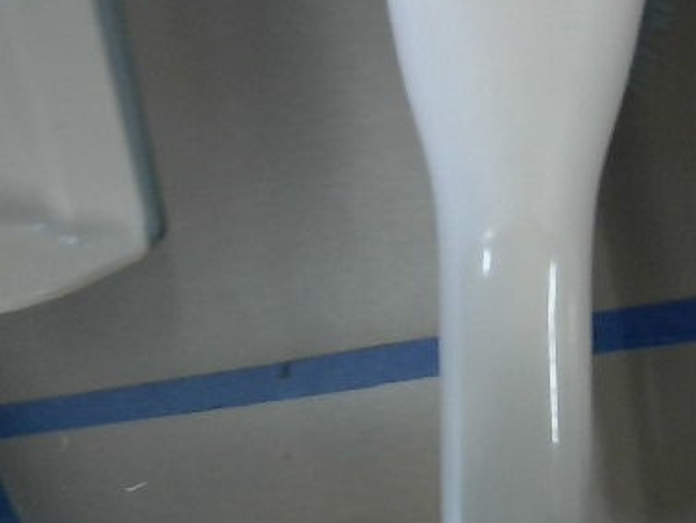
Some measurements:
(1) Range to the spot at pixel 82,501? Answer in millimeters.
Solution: 240
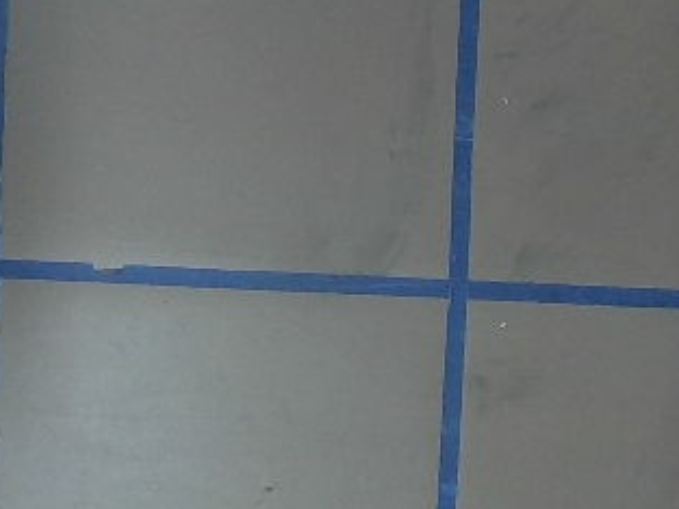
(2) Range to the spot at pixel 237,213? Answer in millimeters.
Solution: 528
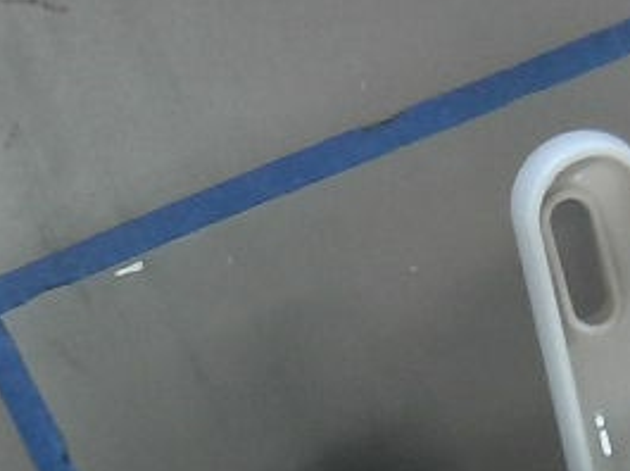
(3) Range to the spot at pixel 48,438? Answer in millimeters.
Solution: 320
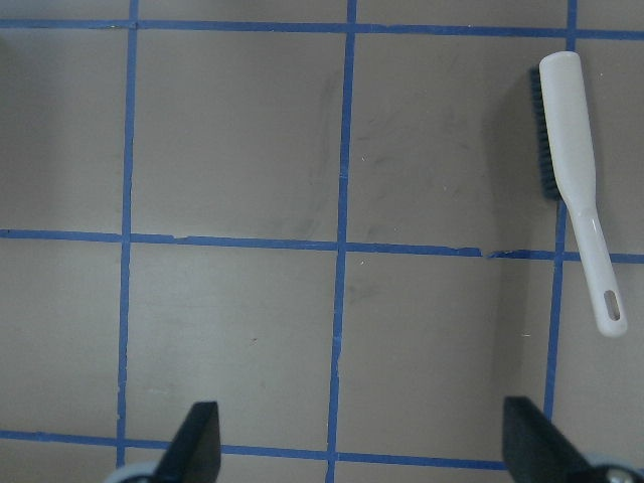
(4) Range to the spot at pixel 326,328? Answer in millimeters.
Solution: 525
